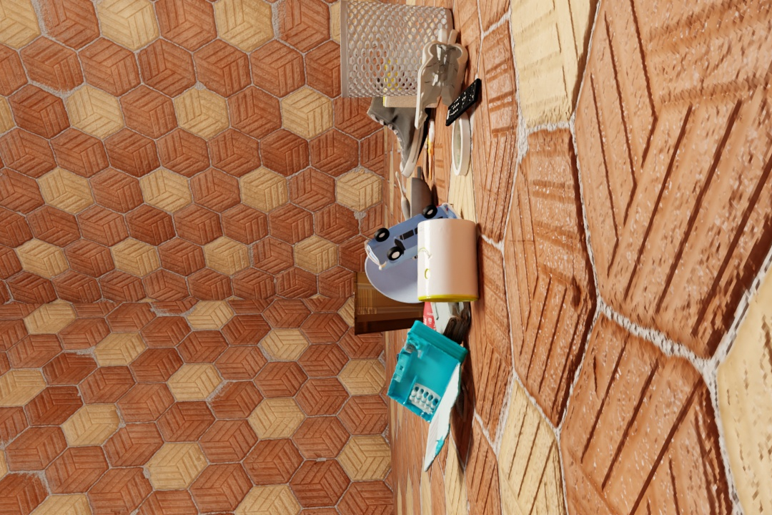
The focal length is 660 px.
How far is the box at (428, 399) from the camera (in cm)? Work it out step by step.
Opposite edges: (455, 342), (423, 470)
Physical size across the line of sight ≈ 20.9 cm
Size in pixels = √((455 − 423)² + (470 − 342)²) = 132 px
Distance = focal length × physical size ÷ size in pixels = 660 × 20.9 ÷ 132 = 104.5 cm
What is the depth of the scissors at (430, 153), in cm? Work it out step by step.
Opposite edges: (430, 119), (430, 180)
Physical size across the line of sight ≈ 12.6 cm
Size in pixels = 180 − 119 = 61 px
Distance = focal length × physical size ÷ size in pixels = 660 × 12.6 ÷ 61 = 136.3 cm
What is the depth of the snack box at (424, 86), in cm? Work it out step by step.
Opposite edges: (435, 54), (387, 107)
Physical size across the line of sight ≈ 13.5 cm
Size in pixels = √((435 − 387)² + (107 − 54)²) = 72 px
Distance = focal length × physical size ÷ size in pixels = 660 × 13.5 ÷ 72 = 123.8 cm
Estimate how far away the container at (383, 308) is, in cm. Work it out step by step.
Opposite edges: (353, 304), (424, 304)
Physical size across the line of sight ≈ 14.4 cm
Size in pixels = 424 − 353 = 71 px
Distance = focal length × physical size ÷ size in pixels = 660 × 14.4 ÷ 71 = 133.9 cm
